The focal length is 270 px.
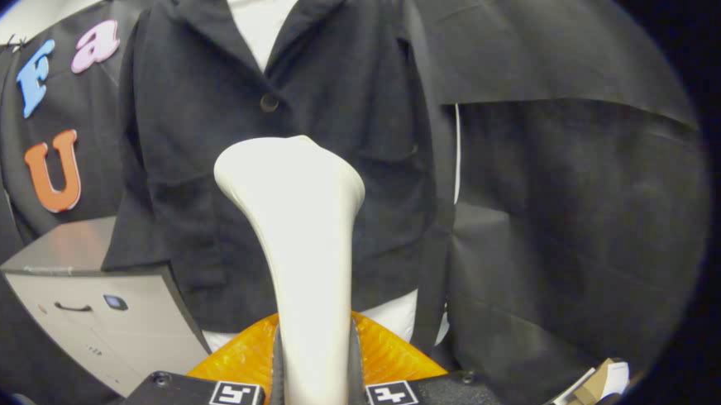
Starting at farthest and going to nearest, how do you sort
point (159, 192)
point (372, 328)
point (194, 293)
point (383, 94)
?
point (383, 94) > point (194, 293) > point (159, 192) > point (372, 328)

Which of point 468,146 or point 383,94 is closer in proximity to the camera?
point 383,94

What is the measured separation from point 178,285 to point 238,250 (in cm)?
12.2

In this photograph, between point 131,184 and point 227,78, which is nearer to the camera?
point 227,78

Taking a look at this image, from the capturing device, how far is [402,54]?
1.082 feet

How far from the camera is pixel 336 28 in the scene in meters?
0.284

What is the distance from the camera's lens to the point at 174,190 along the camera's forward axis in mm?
242

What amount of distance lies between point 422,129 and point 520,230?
2.038ft

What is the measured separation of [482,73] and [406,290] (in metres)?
0.703

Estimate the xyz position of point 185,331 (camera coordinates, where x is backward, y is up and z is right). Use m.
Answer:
(-0.311, -0.241, -0.273)

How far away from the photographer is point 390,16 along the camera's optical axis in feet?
1.041

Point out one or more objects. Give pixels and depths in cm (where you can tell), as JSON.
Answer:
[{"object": "white mannequin form", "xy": [265, 2]}, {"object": "grey cabinet", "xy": [102, 304]}, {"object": "black jacket", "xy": [307, 101], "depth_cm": 29.1}, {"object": "white garment steamer", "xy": [300, 254]}]

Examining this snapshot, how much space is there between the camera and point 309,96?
0.955ft

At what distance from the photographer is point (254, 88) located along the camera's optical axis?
25.8 centimetres

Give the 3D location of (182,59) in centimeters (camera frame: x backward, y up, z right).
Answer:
(-22.2, 20.6, -20.6)

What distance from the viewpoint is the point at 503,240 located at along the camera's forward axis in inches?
32.49

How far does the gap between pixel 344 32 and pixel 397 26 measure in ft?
0.334

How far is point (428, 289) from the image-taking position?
993 mm
